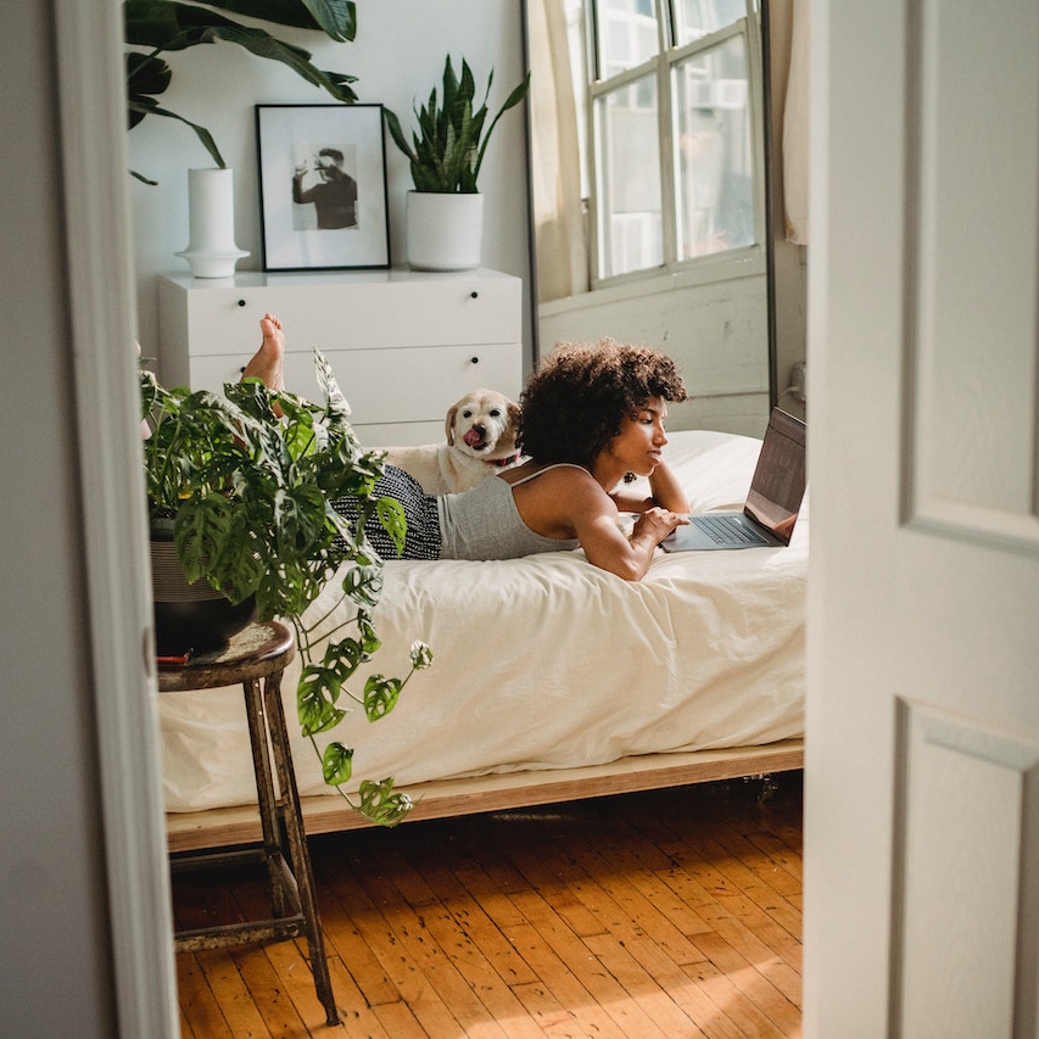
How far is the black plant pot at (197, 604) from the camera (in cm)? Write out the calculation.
Opposite edges: (171, 520), (171, 658)
Real size ≈ 20.2 cm
Apparent size = 658 − 520 = 138 px
Focal length ≈ 1430 px
Depth = focal length × real size ÷ apparent size = 1430 × 20.2 ÷ 138 = 209.3 cm
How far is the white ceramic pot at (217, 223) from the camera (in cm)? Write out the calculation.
Opposite edges: (213, 168), (212, 278)
Real size ≈ 33.6 cm
Apparent size = √((213 − 212)² + (278 − 168)²) = 110 px
Depth = focal length × real size ÷ apparent size = 1430 × 33.6 ÷ 110 = 436.8 cm
